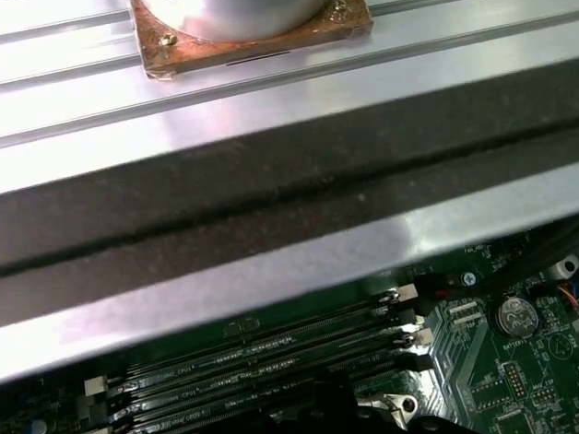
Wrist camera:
distance from camera to pixel column 147, row 374?
A. 0.085 m
B. 0.333 m
C. 0.168 m
Answer: C.
Which has more distance from the camera: pixel column 553, row 342 or pixel column 137, row 25?
A. pixel column 553, row 342
B. pixel column 137, row 25
Answer: B.
Figure out whether pixel column 405, row 44 or pixel column 545, row 243 is nearer the camera.
A. pixel column 405, row 44
B. pixel column 545, row 243
Answer: B.
what is distance between pixel column 137, row 25 and pixel column 113, row 8
A. 0.033 m
B. 0.071 m
Answer: A.
how far away is pixel column 289, row 65 from the camera in this shot
A. 0.354 m
B. 0.119 m
C. 0.171 m
D. 0.246 m
Answer: D.
depth from camera for pixel column 113, row 8
A. 0.256 m
B. 0.063 m
C. 0.127 m
Answer: A.
